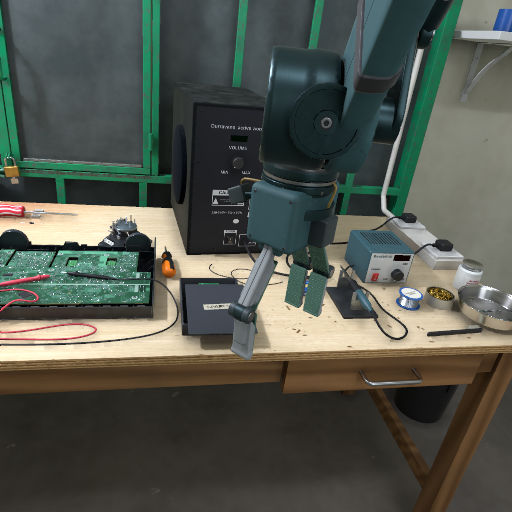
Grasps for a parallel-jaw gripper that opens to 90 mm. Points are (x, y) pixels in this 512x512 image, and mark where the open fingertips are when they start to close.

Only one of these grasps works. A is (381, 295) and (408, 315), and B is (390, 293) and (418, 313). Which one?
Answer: B

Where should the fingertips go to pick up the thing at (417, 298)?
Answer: [[392, 296], [425, 307]]

